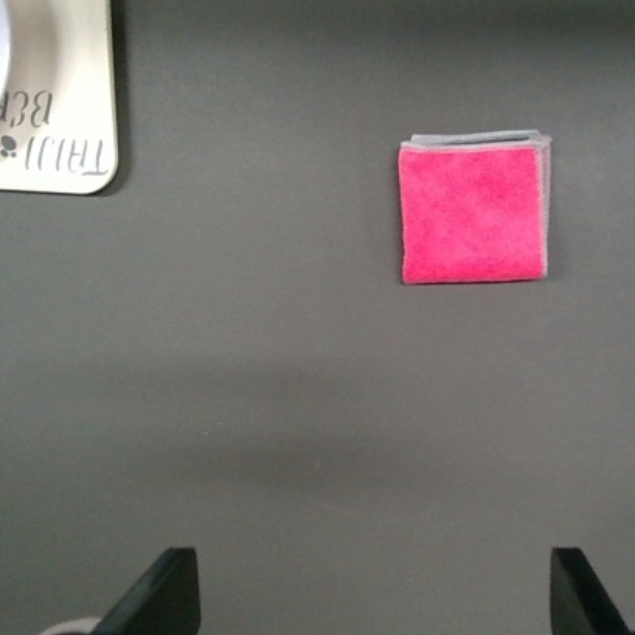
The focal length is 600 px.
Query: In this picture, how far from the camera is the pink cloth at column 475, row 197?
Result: 50cm
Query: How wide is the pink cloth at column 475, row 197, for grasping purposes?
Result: 12cm
